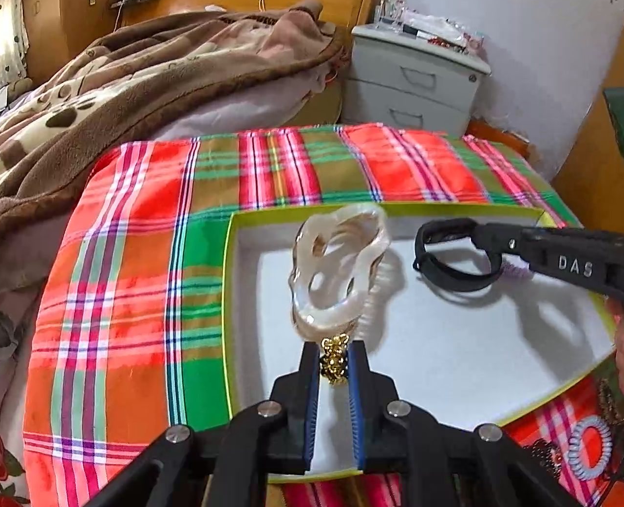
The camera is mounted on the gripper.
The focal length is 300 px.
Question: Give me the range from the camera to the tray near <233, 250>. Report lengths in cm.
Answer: I'd estimate 17.5 centimeters.

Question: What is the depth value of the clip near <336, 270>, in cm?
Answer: It's roughly 19.2 centimeters from the lens.

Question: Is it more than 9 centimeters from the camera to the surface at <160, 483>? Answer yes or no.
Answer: No

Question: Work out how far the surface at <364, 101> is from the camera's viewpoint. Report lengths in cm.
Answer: The depth is 81.8 centimeters.

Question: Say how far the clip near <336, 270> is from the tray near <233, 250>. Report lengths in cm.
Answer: They're about 6.6 centimeters apart.

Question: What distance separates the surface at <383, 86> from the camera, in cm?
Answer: I'd say 76.5 centimeters.

